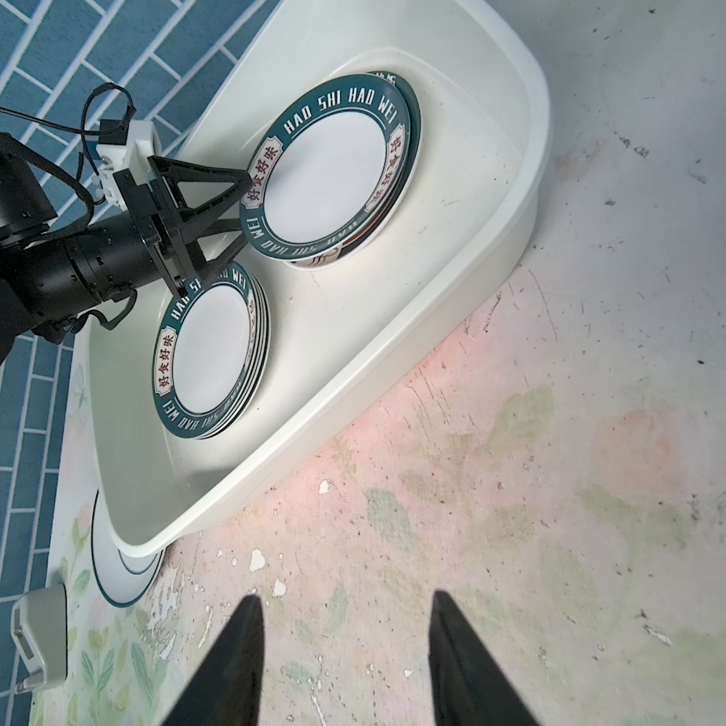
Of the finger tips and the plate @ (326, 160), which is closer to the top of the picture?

The plate @ (326, 160) is nearer the top of the picture than the finger tips.

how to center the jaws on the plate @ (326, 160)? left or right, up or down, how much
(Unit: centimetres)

The offset is 0.5 cm to the left and 8.6 cm up.

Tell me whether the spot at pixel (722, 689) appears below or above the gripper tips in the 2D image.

In the 2D image, the spot at pixel (722, 689) is below the gripper tips.

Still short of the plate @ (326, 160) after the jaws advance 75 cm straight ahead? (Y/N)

N

